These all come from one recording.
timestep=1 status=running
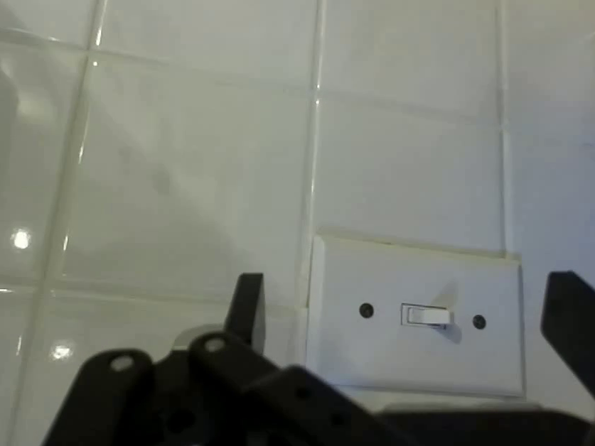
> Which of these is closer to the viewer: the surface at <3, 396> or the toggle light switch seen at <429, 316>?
the surface at <3, 396>
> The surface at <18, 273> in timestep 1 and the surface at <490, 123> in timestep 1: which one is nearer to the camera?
the surface at <18, 273> in timestep 1
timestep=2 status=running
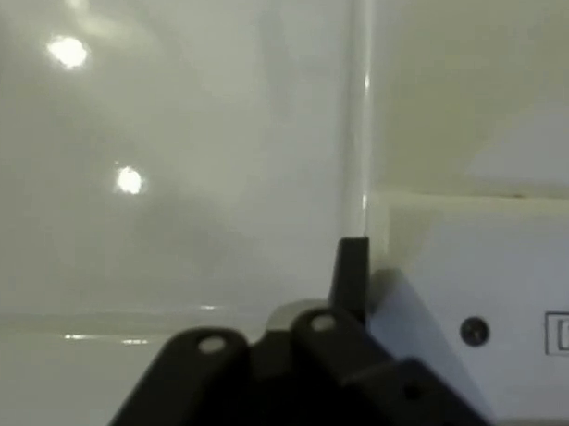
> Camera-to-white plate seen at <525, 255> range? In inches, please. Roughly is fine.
7 inches
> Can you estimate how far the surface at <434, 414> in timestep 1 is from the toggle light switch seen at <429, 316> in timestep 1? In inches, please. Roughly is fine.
6 inches
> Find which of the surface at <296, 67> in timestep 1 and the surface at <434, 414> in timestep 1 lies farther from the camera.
the surface at <296, 67> in timestep 1
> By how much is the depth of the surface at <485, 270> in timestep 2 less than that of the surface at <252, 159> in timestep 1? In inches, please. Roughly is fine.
4 inches
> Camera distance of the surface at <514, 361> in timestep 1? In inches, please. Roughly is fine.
10 inches
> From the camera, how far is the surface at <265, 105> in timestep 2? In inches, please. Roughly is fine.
7 inches
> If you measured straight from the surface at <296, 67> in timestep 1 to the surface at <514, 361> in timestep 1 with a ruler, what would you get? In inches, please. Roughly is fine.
7 inches
